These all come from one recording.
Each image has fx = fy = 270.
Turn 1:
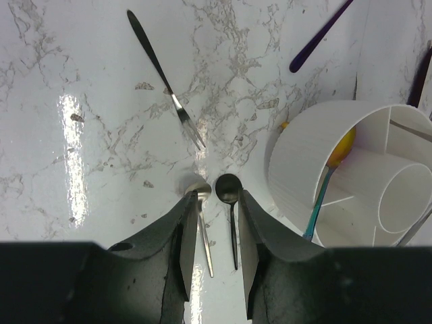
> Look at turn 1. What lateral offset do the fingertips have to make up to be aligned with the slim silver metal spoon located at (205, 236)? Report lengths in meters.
The lateral offset of the slim silver metal spoon located at (205, 236) from the gripper fingertips is 0.015 m left.
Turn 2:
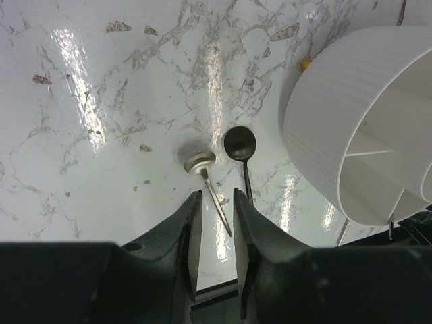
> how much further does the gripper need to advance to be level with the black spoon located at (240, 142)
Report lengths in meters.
The black spoon located at (240, 142) lies ahead of the gripper tips, along the gripper axis, by 0.088 m.
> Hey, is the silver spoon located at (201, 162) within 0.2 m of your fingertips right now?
yes
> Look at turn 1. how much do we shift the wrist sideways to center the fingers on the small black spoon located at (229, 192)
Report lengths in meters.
Relative to the jaws, the side-to-side position of the small black spoon located at (229, 192) is 0.012 m right.
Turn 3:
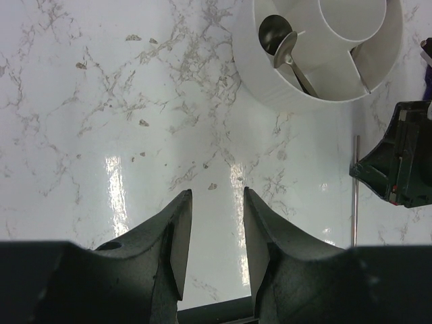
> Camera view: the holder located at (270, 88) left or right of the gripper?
The lateral correction needed for the holder located at (270, 88) is to the right.
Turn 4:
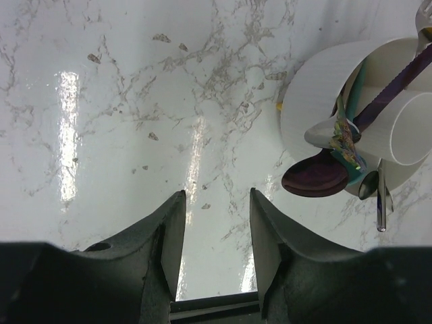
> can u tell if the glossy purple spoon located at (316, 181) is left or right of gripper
In this image, the glossy purple spoon located at (316, 181) sits on the gripper's right.
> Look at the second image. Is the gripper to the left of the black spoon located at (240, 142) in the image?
yes
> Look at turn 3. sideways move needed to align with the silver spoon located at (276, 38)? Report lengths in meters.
The off-center distance of the silver spoon located at (276, 38) from the gripper centerline is 0.048 m right.
